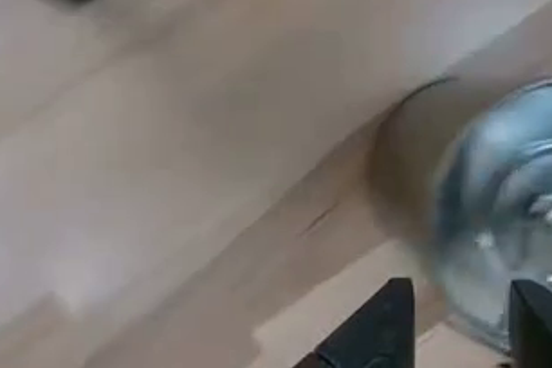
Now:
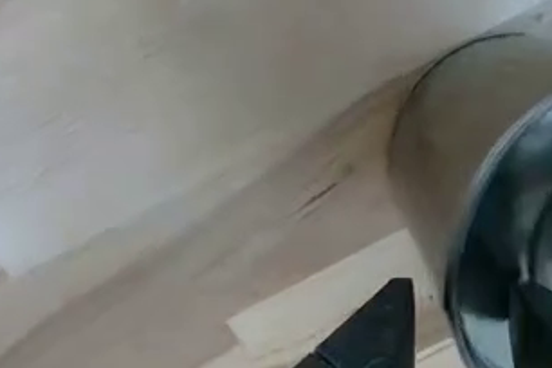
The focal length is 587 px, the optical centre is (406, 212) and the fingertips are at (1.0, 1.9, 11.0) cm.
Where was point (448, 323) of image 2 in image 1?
[440, 302]
